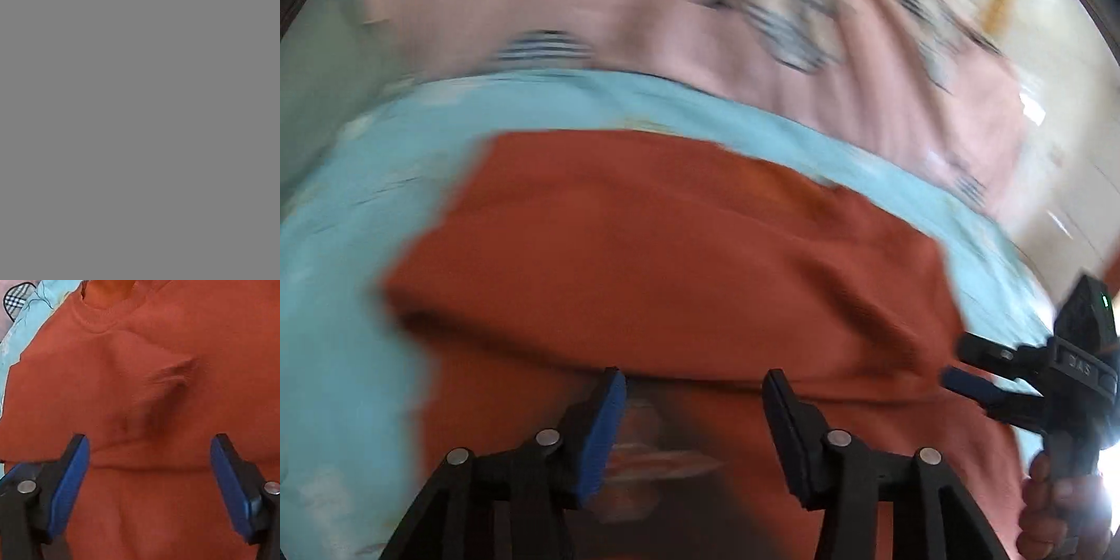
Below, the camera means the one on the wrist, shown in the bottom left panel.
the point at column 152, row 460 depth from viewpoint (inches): 7.1
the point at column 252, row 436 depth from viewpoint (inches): 5.1
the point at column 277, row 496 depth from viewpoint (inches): 2.9
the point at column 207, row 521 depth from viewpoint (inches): 5.5
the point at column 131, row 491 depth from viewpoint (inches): 7.4
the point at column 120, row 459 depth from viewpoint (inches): 7.8
